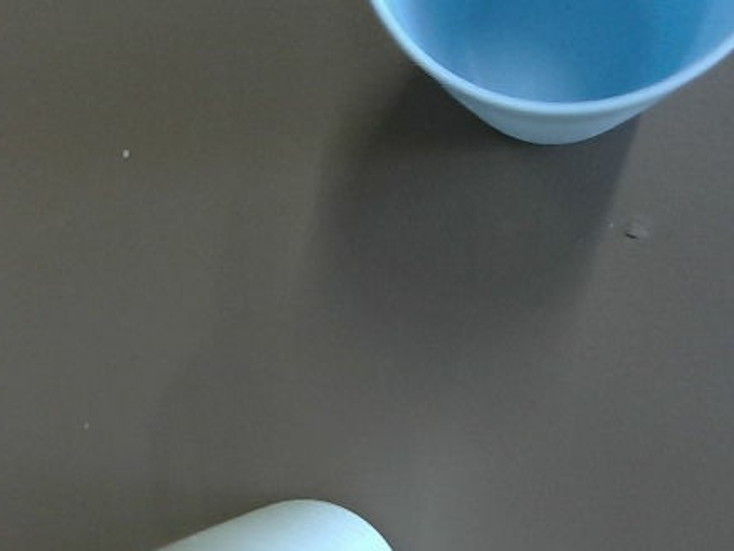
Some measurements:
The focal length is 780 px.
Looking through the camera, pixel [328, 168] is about 22.2 cm away.
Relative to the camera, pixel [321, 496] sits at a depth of 22.0 cm.
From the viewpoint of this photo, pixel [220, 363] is 22.7 cm away.
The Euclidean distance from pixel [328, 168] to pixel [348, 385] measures 6.2 cm.
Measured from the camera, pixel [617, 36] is 20.4 cm away.
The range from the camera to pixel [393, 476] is 21.6 cm.
